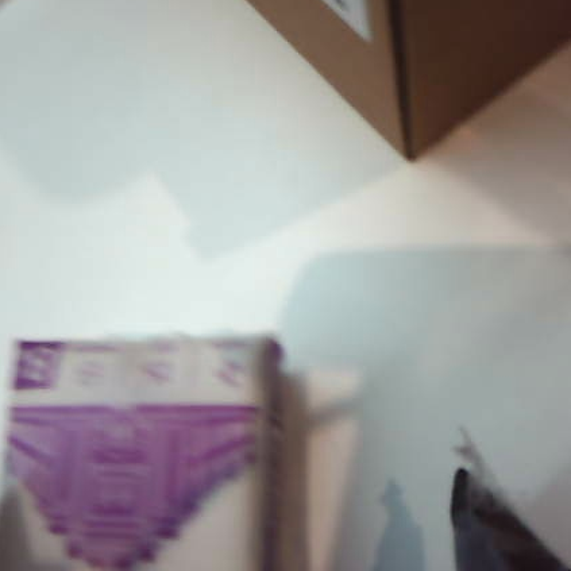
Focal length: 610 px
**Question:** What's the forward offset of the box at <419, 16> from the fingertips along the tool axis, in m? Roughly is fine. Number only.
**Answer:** 0.05

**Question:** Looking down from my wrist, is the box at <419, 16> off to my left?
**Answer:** No.

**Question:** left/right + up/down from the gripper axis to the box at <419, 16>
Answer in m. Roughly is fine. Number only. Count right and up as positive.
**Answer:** [0.04, 0.06]

